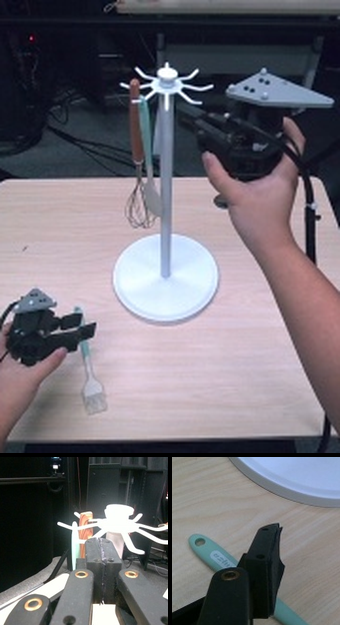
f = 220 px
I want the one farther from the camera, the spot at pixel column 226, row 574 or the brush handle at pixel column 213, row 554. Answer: the brush handle at pixel column 213, row 554
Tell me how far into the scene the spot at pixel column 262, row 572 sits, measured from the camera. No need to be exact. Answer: 8 centimetres
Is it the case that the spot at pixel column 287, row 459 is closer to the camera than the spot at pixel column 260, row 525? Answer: nope
